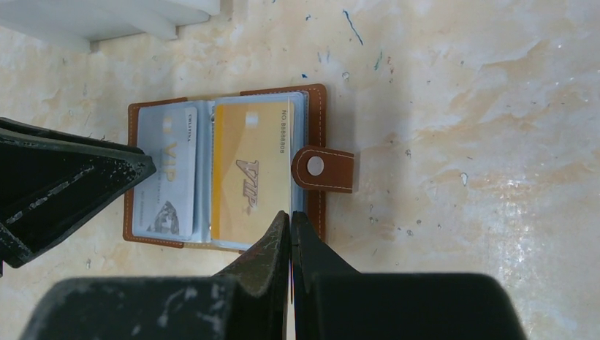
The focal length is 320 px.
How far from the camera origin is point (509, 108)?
15.3cm

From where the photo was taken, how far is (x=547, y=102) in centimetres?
14.7

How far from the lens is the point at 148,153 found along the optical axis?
225 millimetres

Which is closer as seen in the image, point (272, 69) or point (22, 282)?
point (272, 69)

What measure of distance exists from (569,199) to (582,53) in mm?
67

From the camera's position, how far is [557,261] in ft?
0.475

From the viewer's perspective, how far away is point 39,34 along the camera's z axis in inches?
9.15

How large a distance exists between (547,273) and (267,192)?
14.6 centimetres

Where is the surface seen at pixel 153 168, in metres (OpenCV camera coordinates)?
(-0.098, -0.001, 0.212)

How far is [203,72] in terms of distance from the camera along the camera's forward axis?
0.220 metres

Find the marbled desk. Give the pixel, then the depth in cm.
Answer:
(467, 106), 16.0 cm

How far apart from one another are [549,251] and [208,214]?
0.613 ft

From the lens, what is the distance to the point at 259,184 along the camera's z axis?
0.190 meters

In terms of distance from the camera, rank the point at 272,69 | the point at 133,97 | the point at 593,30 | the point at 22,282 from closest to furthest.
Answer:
1. the point at 593,30
2. the point at 272,69
3. the point at 133,97
4. the point at 22,282

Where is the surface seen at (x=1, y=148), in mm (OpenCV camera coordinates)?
(-143, -10, 151)

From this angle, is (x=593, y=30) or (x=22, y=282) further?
(x=22, y=282)

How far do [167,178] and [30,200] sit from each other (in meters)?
0.075

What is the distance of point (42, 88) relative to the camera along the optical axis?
0.286 m
